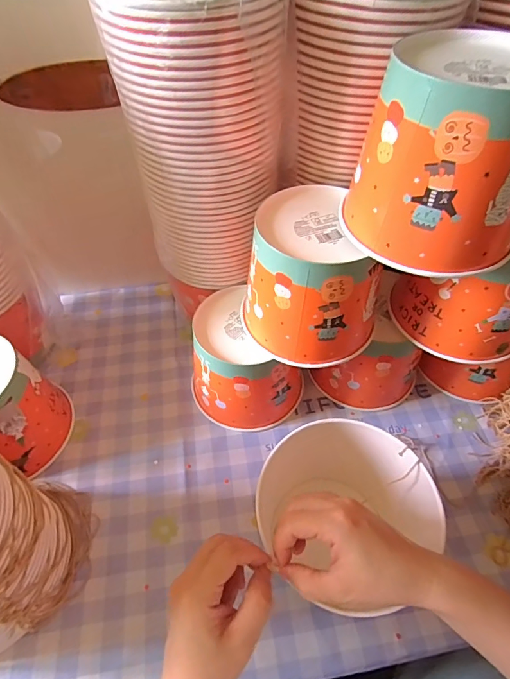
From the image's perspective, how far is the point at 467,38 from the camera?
0.325 metres

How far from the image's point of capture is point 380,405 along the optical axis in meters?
0.558

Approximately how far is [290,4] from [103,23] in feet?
0.524

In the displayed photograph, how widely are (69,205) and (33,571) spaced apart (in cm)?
50.6

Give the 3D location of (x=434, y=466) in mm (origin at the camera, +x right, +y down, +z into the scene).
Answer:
(234, 165, 511)

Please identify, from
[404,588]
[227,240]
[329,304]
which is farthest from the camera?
[227,240]

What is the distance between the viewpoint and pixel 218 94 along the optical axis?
34.6cm

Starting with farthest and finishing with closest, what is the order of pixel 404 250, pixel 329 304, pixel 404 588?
pixel 329 304 > pixel 404 250 > pixel 404 588

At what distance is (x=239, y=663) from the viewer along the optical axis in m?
0.263

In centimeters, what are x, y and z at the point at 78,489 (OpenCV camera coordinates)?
(-22.1, 18.8, 49.1)

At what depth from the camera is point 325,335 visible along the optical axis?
40.9cm

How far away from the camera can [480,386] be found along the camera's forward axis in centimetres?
55.1

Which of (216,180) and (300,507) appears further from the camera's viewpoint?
(216,180)

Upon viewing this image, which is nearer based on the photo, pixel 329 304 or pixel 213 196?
pixel 329 304

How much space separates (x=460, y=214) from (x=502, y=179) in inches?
1.30

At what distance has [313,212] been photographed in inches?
16.21

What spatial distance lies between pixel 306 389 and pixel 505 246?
32.6 cm

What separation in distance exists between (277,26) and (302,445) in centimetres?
43.8

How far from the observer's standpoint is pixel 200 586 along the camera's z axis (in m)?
0.269

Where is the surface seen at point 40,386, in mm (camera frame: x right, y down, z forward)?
(-269, 59, 494)

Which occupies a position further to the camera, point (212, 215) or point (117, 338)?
point (117, 338)

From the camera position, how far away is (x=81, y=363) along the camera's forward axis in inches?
24.39

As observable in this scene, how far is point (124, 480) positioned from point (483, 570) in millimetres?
436
